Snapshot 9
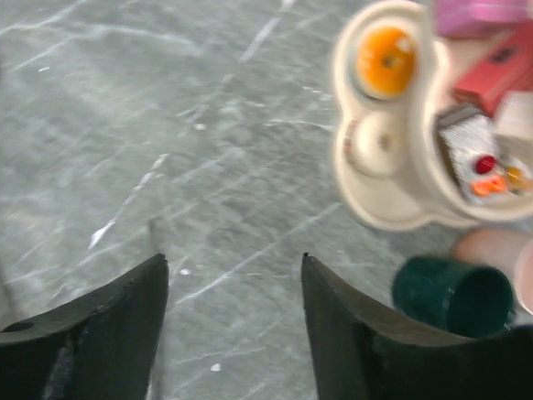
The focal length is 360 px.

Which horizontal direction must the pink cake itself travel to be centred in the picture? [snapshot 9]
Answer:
left
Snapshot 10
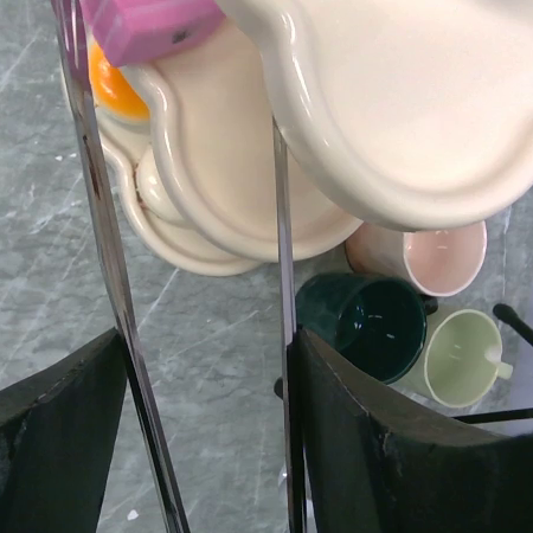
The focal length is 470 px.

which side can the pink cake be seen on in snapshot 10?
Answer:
left
